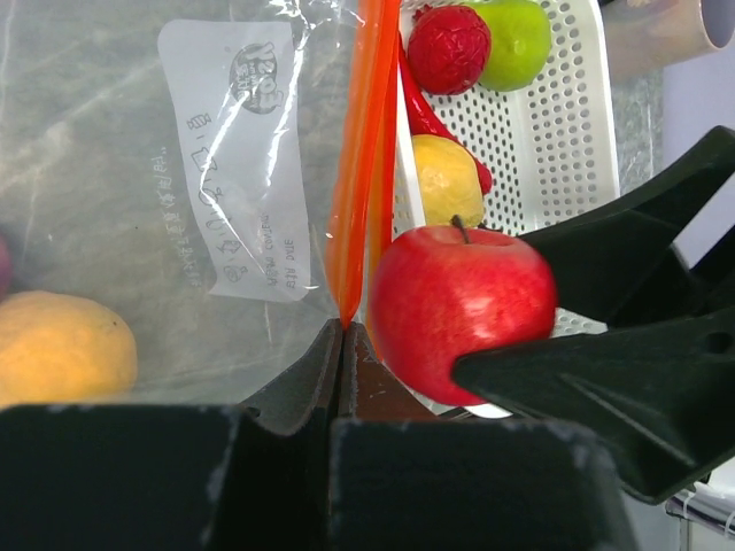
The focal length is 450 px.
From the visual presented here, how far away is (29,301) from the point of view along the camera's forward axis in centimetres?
23.0

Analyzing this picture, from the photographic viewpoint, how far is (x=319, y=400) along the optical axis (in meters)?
0.083

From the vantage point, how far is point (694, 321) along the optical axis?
0.130 metres

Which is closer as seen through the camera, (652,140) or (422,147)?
(422,147)

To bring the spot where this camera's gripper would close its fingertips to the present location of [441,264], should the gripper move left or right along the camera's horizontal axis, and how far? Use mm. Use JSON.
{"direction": "right", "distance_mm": 34}

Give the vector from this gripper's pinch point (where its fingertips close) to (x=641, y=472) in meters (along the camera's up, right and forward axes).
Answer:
(-0.049, 0.100, 0.003)

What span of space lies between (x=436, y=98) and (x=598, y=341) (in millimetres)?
316

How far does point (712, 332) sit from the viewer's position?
4.96 inches

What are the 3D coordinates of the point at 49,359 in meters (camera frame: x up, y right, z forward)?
(-0.039, -0.149, 0.210)

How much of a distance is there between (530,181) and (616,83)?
7.97 inches

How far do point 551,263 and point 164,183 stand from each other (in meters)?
0.241

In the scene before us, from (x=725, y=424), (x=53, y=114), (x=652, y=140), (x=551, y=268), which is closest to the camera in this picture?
(x=725, y=424)

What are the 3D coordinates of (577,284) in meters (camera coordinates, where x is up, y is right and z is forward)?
(-0.003, 0.103, 0.217)

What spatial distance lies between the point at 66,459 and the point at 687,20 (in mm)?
579

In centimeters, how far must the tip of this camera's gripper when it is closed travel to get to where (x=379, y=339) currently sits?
3.1

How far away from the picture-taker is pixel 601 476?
0.031 metres

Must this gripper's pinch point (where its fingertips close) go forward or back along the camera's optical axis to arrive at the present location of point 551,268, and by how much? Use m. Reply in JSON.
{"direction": "forward", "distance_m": 0.066}

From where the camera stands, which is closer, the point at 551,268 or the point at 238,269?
the point at 551,268

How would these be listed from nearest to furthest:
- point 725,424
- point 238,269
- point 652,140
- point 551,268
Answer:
point 725,424, point 551,268, point 238,269, point 652,140

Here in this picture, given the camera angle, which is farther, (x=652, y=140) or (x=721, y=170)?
(x=652, y=140)

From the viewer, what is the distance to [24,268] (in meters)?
0.258

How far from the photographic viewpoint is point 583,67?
0.401m

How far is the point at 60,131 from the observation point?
0.261 m

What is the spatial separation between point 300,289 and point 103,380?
0.157m

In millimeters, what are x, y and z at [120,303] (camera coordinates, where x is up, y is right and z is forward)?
(-16, -157, 286)

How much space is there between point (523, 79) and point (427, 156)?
0.140 m

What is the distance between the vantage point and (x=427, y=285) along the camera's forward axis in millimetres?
164
